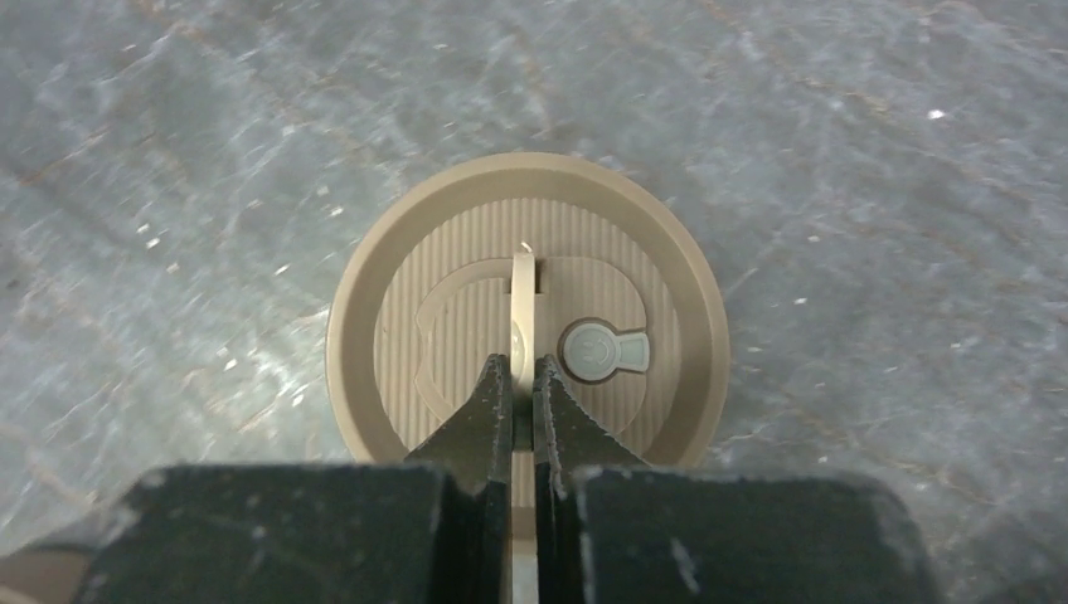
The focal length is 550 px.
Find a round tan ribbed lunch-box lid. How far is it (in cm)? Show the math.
Pixel: (421, 324)
Endpoints: (333, 306), (723, 310)
Apparent size = sqrt((723 - 333)**2 + (310 - 306)**2) = 390 px
Real size ~ 11.1 cm
Distance from the camera = focal length * real size / apparent size = 550 * 11.1 / 390 = 15.7 cm
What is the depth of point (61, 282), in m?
0.223
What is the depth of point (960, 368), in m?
0.215
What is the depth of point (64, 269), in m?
0.223
